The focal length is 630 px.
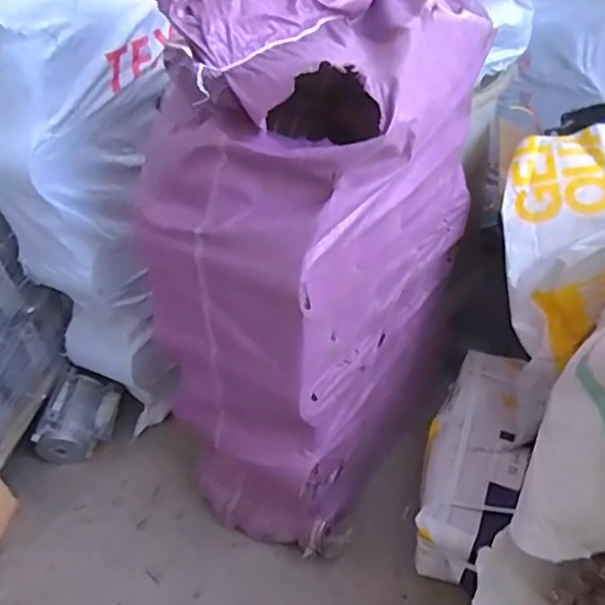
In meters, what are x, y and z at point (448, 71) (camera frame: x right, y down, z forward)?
(0.165, -0.260, 0.692)

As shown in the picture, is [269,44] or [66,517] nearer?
[269,44]

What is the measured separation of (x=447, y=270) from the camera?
103.4 cm

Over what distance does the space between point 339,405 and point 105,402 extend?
55.3 cm

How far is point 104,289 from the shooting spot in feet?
3.264

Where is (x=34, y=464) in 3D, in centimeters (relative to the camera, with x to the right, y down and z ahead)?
(-48.4, 29.3, 118.4)

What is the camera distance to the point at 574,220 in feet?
2.835

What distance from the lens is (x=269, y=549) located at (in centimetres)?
102.9

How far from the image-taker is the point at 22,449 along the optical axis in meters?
1.175

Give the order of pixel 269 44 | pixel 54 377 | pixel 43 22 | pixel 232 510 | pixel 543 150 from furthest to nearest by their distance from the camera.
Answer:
pixel 54 377, pixel 232 510, pixel 543 150, pixel 43 22, pixel 269 44

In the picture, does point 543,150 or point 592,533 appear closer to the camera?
point 592,533

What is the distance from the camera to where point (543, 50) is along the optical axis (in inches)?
49.92

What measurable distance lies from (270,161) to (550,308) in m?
0.500

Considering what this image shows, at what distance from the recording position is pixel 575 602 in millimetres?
735

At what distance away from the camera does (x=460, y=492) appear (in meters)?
0.935

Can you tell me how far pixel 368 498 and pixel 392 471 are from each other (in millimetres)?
74

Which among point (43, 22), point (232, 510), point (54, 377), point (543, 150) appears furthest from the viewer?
point (54, 377)

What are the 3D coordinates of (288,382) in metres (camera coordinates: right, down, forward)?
(-0.016, 0.095, 0.765)

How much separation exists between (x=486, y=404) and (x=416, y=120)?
56.1cm

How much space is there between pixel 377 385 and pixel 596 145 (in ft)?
1.563

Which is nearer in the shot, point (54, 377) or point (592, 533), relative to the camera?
point (592, 533)

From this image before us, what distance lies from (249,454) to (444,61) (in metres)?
0.595

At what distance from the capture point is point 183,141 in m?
0.722
